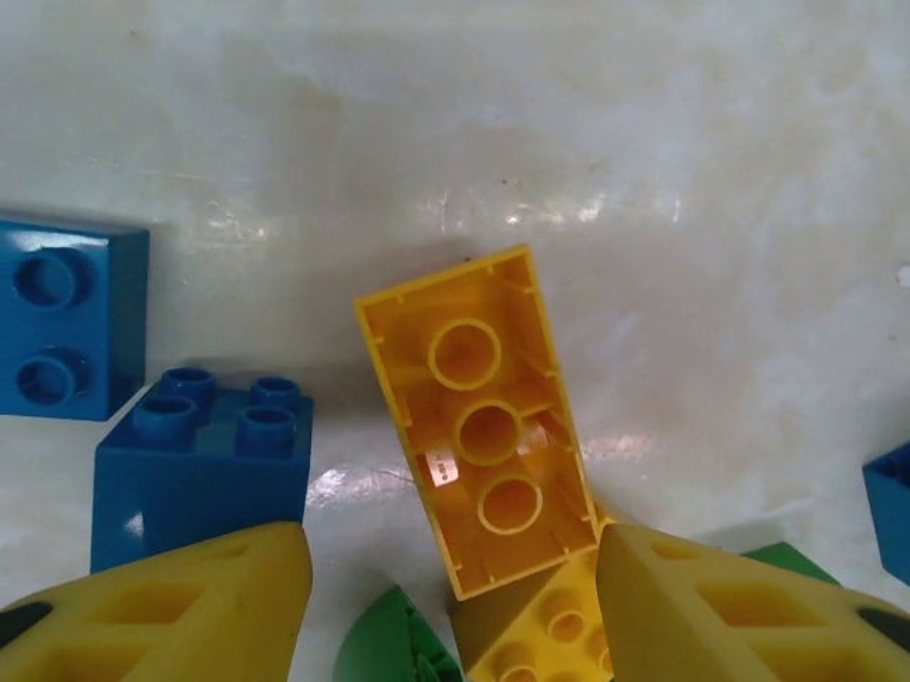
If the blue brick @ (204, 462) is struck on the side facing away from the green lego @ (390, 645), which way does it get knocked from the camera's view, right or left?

right

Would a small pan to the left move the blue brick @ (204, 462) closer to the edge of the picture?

no

